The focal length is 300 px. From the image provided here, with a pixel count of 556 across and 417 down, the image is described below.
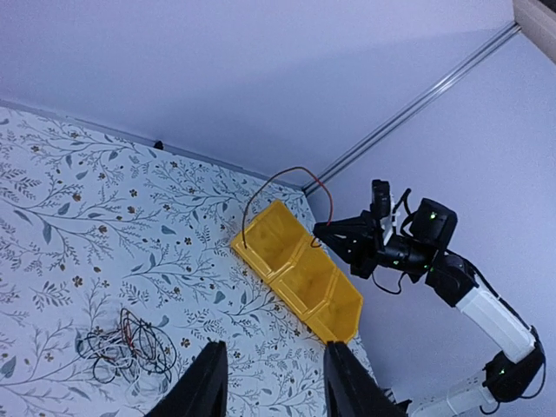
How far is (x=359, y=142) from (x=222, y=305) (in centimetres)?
67.2

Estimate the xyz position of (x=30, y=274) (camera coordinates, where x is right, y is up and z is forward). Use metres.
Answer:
(-0.345, -0.098, 0.311)

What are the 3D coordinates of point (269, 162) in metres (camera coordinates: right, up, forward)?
(-0.017, 0.127, 0.882)

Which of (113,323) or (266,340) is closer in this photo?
(113,323)

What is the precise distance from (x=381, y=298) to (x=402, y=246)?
450mm

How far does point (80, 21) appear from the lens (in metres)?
0.361

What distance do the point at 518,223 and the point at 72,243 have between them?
3.168ft

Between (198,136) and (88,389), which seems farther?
(198,136)

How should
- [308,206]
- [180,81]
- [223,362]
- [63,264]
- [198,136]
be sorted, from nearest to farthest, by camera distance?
1. [223,362]
2. [63,264]
3. [180,81]
4. [198,136]
5. [308,206]

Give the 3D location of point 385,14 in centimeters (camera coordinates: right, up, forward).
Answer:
(24.2, 41.8, 53.0)

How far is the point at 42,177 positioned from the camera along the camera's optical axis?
39.4 cm

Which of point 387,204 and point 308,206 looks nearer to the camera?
point 387,204

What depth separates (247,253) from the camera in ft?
1.997

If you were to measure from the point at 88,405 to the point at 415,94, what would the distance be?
104.1 centimetres

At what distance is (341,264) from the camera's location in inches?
36.03

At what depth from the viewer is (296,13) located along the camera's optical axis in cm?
49.1

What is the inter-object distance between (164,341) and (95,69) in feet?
1.654

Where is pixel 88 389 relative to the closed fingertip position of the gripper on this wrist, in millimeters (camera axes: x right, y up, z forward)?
(-249, -194, 192)

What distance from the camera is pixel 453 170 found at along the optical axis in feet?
2.401

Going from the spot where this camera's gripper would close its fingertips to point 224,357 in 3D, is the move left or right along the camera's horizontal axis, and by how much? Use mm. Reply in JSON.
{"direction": "left", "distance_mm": 18}

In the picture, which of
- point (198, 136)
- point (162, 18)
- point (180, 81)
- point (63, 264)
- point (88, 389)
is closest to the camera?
point (88, 389)

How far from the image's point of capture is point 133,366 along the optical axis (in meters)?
0.352

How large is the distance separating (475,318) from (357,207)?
22.81 inches

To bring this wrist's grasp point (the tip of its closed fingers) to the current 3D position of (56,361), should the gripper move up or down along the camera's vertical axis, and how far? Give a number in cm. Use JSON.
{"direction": "down", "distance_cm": 15.5}

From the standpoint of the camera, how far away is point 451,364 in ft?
2.063

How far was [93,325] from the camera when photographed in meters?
0.345

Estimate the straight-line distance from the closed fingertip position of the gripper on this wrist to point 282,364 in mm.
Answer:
527
